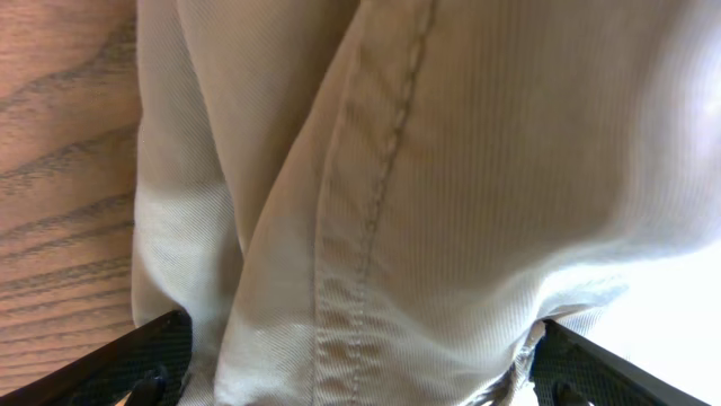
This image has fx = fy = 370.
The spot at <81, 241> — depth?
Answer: 9.8 cm
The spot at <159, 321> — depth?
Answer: 8.4 cm
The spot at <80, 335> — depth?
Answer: 11.6 cm
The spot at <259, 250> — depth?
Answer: 7.6 cm
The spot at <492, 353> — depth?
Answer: 8.0 cm
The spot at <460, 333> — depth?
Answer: 7.8 cm
